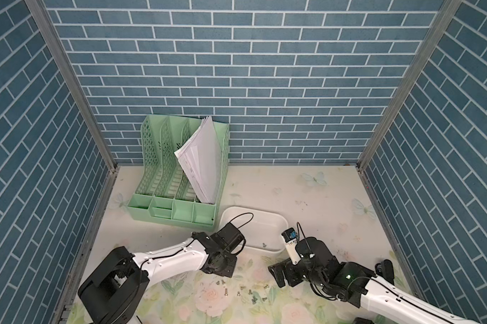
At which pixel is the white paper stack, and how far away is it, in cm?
(199, 157), 92.3 cm
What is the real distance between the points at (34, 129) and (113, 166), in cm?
48.7
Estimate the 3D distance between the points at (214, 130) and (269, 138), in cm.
26.7
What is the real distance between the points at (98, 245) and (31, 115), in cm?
49.4
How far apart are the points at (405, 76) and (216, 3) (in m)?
0.704
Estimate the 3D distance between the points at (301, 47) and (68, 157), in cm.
87.9
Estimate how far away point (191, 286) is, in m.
0.876
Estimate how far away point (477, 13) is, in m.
0.698
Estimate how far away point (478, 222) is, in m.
0.696
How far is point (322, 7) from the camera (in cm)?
77.5
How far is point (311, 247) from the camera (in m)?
0.609
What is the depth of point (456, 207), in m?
0.762
